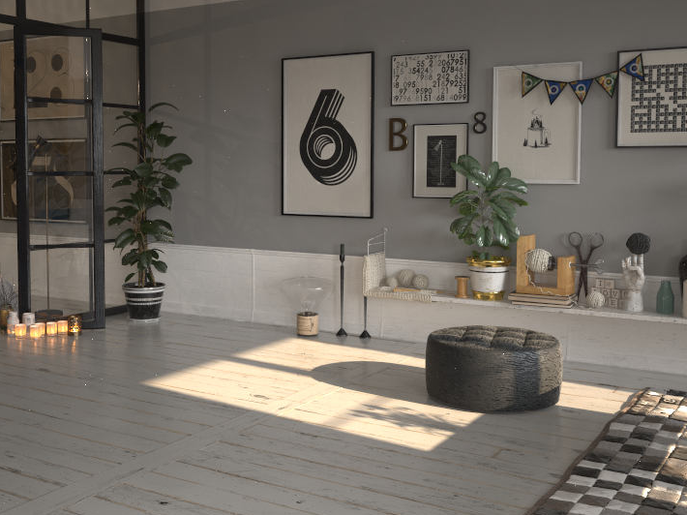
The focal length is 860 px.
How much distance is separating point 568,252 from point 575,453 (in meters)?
2.08

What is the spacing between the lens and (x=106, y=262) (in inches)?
282

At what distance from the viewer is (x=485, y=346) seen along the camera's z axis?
4551 mm

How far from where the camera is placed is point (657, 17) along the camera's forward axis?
5332mm

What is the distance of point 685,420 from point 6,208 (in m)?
6.62

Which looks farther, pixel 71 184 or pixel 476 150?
pixel 71 184

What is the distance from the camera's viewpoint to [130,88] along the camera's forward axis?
7.27 m

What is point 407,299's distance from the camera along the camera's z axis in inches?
236

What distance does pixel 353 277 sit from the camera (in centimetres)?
655

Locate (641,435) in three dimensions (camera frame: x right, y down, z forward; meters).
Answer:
(1.38, 0.82, 4.12)

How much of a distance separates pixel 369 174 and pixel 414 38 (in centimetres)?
104

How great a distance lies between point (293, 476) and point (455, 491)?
653 mm

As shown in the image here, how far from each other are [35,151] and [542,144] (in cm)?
369

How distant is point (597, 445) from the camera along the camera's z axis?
398 cm

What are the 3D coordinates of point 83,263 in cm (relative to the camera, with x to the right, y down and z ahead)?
(-200, 5, 650)

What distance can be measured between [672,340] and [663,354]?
11cm

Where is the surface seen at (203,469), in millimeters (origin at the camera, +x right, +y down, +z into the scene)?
(-590, 889, 3619)

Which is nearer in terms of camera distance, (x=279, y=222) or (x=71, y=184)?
(x=71, y=184)

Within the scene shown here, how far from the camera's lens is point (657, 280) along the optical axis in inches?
215

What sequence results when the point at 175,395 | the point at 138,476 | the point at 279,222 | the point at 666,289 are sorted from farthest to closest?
the point at 279,222, the point at 666,289, the point at 175,395, the point at 138,476

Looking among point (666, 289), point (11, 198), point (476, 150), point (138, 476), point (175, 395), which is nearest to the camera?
point (138, 476)

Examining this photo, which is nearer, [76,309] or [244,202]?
[76,309]

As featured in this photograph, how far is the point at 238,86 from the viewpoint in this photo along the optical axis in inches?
273
